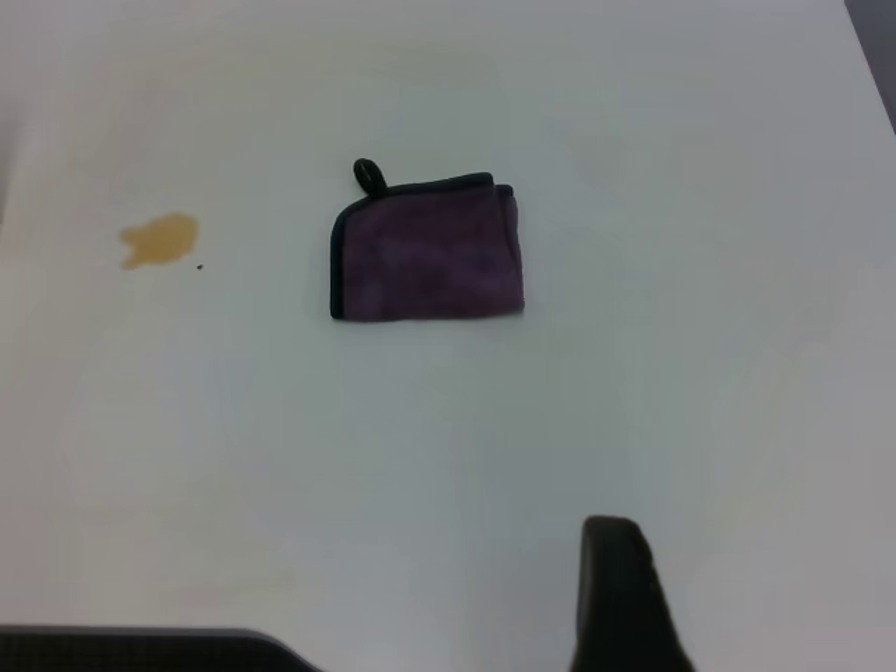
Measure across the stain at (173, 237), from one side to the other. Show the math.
True span: about 4.4 cm
Edge pixels: (132, 247), (196, 232)
Span in the image = sqrt((196 - 132)^2 + (247 - 232)^2) = 66 px
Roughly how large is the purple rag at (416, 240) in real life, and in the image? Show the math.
True span: about 12.6 cm
Edge pixels: (332, 240), (517, 240)
Span in the image = 517 - 332 = 185 px
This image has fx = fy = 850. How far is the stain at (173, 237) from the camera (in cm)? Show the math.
Distance from the camera = focal length * true span / span in the image = 850 * 4.4 / 66 = 56.7 cm
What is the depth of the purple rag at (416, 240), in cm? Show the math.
Distance from the camera = focal length * true span / span in the image = 850 * 12.6 / 185 = 57.9 cm
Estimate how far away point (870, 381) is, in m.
0.533
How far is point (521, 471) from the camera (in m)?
0.501
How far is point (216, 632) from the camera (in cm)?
45.2
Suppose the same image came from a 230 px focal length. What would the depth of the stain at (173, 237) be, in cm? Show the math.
Distance from the camera = focal length * true span / span in the image = 230 * 4.4 / 66 = 15.3 cm
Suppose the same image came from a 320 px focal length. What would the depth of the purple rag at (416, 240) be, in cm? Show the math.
Distance from the camera = focal length * true span / span in the image = 320 * 12.6 / 185 = 21.8 cm
